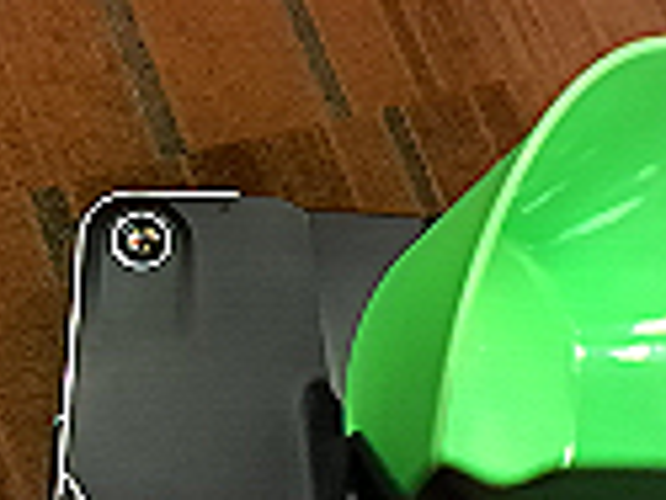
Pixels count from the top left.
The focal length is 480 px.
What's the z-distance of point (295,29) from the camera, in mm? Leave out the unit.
906

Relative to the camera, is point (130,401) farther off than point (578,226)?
yes

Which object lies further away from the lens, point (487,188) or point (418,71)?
point (418,71)

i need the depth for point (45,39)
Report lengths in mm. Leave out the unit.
700

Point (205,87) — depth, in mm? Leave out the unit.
800

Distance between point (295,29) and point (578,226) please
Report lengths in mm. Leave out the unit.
845

